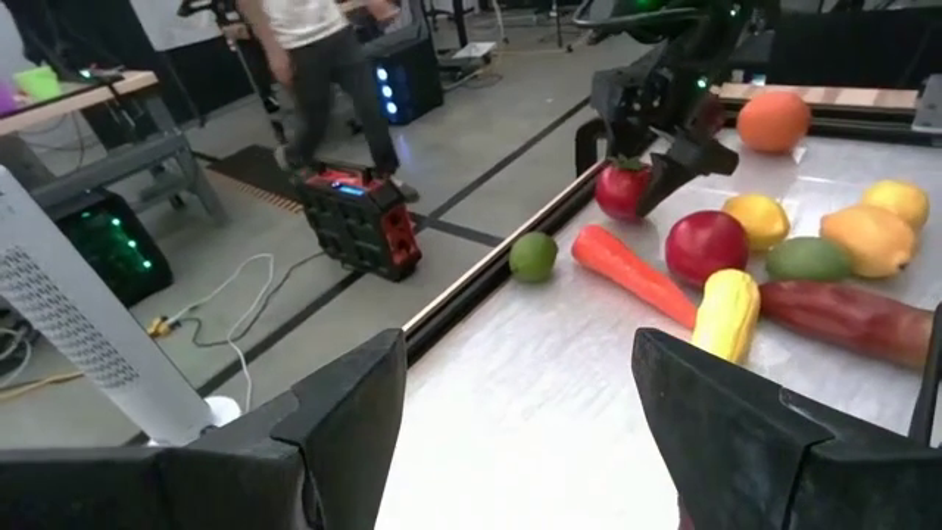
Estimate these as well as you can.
Q1. In the camera image, which way does the gripper travel when it goes straight from the yellow fruit @ <864, 228> over to the round green fruit @ <535, 249>: right or left?
A1. left

Q2. Starting your eye at the yellow fruit @ <864, 228> in the image and moving it to the round green fruit @ <535, 249>, does your gaze move right or left?
A2. left

Q3. Which border of the frame, right or left, lies furthest from the yellow corn cob @ <727, 311>?
A3. left

Q4. If I nudge the yellow corn cob @ <727, 311> horizontally to decrease its separation from the gripper, does it move right or left?
A4. left

